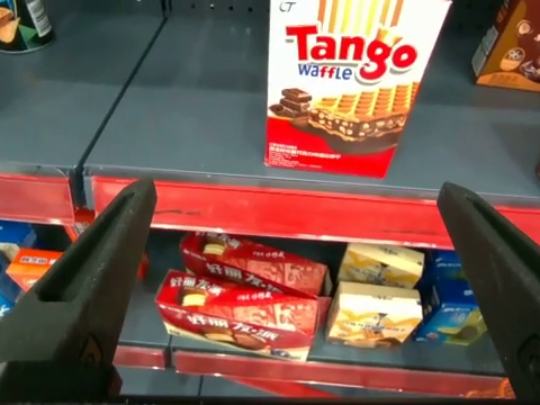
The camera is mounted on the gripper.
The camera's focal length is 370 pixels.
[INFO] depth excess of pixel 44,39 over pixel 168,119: 74 mm
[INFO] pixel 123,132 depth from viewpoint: 334 mm
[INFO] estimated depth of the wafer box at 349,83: 243 mm
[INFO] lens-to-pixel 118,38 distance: 447 mm
